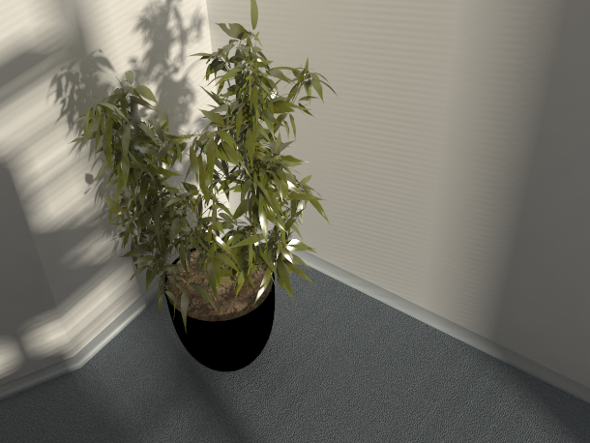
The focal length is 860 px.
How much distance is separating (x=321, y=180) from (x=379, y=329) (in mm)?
518

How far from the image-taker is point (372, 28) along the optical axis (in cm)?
226

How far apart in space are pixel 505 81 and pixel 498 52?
0.08 m

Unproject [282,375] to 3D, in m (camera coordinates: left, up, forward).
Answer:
(0.04, -0.48, 2.65)

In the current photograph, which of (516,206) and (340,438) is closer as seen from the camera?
(516,206)

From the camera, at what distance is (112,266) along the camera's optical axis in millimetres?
2683

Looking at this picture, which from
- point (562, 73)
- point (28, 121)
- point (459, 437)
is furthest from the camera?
point (459, 437)

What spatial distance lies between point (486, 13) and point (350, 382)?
1.17 meters

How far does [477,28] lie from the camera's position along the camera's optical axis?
2.07 metres

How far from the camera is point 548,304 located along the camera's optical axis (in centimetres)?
245

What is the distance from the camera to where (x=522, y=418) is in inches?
98.9

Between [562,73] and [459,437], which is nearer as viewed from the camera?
[562,73]

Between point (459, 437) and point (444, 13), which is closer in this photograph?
point (444, 13)

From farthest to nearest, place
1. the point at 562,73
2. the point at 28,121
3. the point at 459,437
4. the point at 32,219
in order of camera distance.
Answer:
the point at 459,437, the point at 32,219, the point at 28,121, the point at 562,73

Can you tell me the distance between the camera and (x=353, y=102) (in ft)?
8.05

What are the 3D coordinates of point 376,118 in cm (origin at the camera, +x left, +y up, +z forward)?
(-23, 29, 244)

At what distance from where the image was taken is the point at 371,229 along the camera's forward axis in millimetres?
2727

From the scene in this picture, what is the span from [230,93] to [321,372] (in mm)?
1008

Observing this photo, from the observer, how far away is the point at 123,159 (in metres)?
2.07

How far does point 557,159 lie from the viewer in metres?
2.15

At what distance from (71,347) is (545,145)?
1.53 m

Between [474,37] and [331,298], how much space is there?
3.60ft

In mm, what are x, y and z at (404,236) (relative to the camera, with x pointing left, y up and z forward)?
(-337, -47, 2652)
